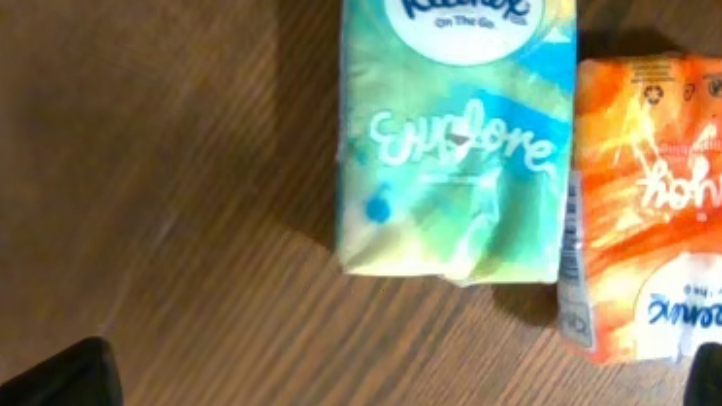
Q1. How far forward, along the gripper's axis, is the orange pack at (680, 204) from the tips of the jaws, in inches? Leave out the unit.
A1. 2.2

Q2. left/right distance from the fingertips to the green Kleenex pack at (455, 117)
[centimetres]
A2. 1.2 right

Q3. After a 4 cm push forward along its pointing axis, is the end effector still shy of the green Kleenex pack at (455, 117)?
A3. Yes

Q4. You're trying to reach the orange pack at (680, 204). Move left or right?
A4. right

